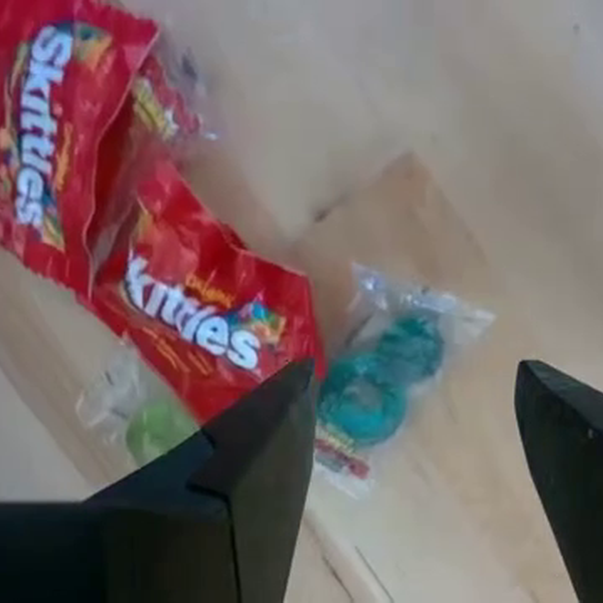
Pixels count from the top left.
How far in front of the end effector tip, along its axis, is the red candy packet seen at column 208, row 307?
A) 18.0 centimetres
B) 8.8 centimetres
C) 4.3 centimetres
C)
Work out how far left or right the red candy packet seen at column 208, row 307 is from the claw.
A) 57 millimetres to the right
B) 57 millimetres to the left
B)
